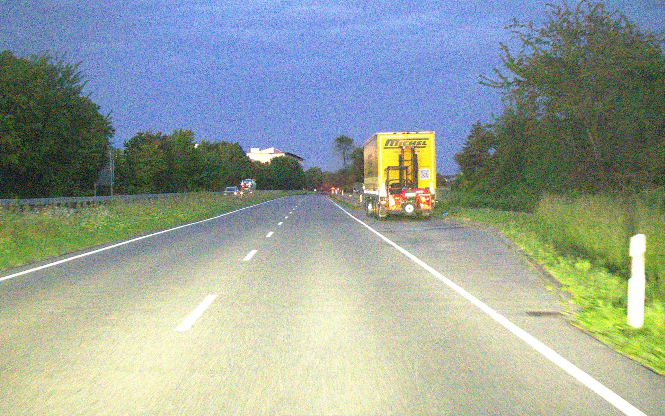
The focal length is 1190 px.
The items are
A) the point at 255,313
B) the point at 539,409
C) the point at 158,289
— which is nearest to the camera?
the point at 539,409

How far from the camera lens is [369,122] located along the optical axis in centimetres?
5267

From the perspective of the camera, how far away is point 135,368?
10.0 metres

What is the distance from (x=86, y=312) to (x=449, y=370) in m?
5.89

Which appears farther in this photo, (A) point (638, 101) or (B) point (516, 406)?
(A) point (638, 101)

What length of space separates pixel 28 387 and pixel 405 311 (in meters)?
6.36

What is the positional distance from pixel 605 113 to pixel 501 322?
158ft

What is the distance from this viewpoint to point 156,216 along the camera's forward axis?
4132 centimetres

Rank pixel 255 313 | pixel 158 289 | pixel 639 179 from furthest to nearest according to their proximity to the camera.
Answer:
pixel 639 179
pixel 158 289
pixel 255 313

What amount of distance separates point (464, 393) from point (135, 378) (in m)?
2.66

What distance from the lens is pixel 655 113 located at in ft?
169

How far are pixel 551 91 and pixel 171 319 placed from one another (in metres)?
44.3

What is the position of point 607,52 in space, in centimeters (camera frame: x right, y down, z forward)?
(1235, -671, 5286)

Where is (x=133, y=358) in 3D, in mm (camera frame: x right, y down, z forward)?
(-1754, 1372, 10589)

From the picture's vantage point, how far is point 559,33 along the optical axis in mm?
56322

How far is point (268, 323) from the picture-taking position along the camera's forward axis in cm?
1341

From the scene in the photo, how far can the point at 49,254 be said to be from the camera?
2408cm

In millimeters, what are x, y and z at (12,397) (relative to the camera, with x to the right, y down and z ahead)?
(-2302, 1397, 8614)

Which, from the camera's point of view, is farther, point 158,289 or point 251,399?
point 158,289

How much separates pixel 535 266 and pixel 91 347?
12.4 metres

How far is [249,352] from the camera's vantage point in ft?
36.2

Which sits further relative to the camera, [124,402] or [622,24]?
[622,24]

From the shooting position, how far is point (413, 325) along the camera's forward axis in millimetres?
13186
